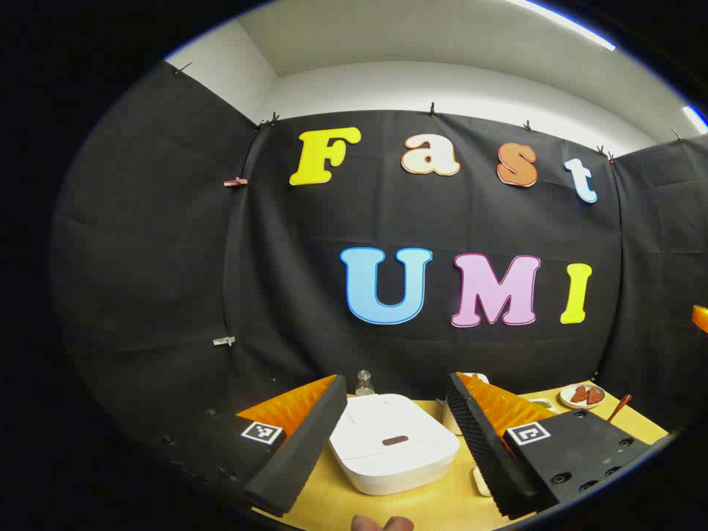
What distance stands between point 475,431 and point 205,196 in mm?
1030

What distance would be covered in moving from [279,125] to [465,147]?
2.965ft

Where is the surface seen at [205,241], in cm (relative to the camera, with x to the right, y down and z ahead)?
(-58.9, -10.7, 79.2)

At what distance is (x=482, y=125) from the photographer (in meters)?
0.725

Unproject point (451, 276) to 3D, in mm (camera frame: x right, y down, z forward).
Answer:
(324, 43, 736)

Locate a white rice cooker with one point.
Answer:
[393, 453]

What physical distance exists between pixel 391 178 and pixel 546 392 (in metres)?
1.127

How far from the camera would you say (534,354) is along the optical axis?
59.4 cm

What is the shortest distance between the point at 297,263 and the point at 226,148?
68.5 centimetres

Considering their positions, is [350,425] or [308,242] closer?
[350,425]

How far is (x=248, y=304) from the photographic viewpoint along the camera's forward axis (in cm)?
90.4

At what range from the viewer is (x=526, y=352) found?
60.6 cm

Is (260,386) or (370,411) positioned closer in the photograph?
(370,411)

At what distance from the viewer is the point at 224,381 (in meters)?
0.778

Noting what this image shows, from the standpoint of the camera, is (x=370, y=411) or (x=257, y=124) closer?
(x=370, y=411)

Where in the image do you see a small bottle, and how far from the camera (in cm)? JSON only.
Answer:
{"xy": [363, 382], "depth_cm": 58.0}

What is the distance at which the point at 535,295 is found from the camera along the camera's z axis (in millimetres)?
625

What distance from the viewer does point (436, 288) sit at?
2.438 ft

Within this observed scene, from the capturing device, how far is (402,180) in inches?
32.03
